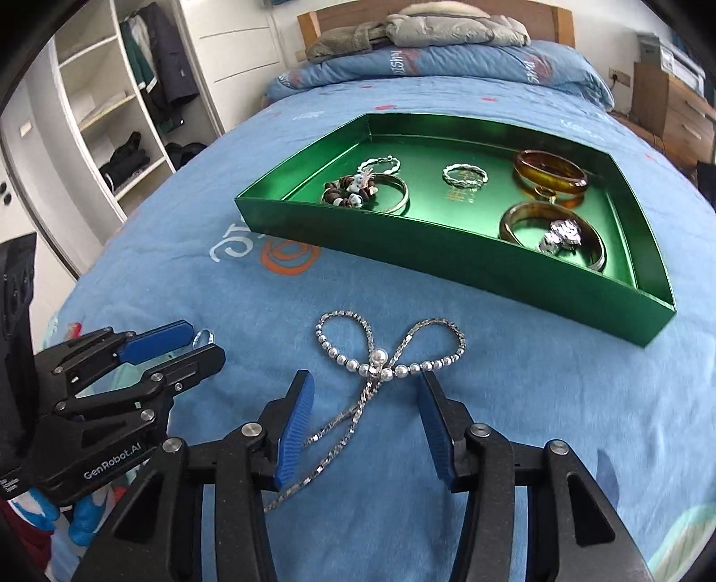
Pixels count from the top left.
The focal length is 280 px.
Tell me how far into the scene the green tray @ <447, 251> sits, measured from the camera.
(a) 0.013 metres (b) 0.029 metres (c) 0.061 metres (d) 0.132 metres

d

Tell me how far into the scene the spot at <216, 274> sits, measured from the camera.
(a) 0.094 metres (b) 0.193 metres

b

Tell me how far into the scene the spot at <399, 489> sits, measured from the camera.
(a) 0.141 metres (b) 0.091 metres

b

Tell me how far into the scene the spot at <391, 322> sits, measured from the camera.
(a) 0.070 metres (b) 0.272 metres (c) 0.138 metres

c

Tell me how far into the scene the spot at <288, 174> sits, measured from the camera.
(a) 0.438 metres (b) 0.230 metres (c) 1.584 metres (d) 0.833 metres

b

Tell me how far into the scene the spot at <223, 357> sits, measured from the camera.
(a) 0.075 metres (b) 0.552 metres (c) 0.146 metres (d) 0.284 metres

c

